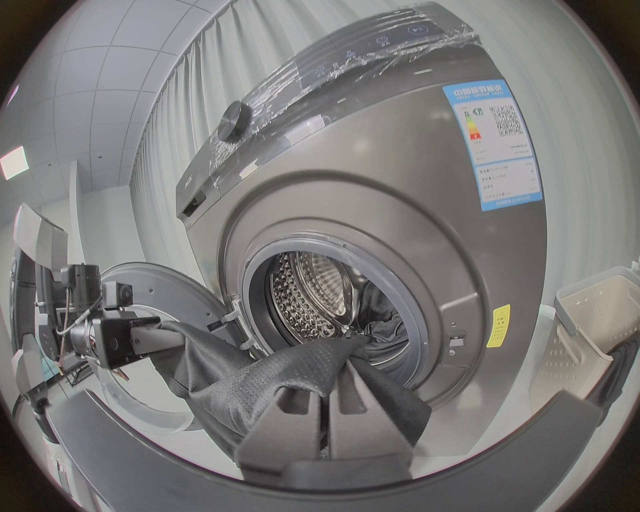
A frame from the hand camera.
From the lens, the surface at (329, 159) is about 6.1 inches away.
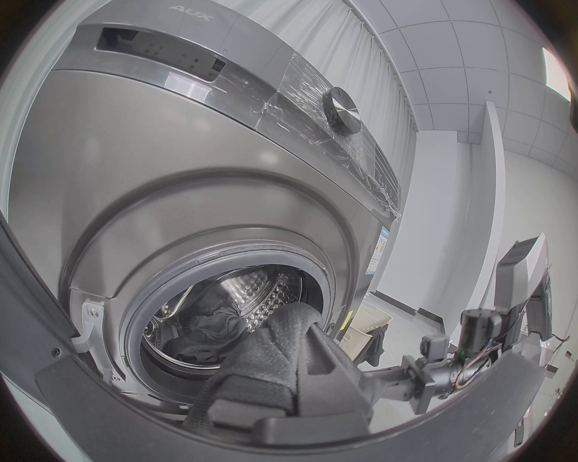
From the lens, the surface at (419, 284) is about 69.2 inches away.
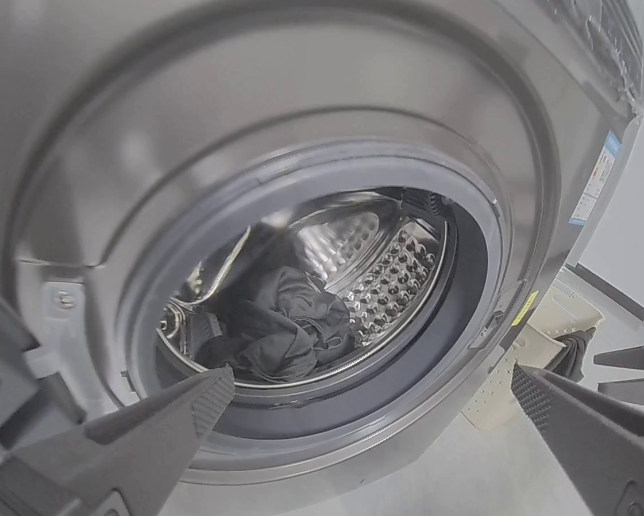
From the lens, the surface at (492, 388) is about 24.6 inches away.
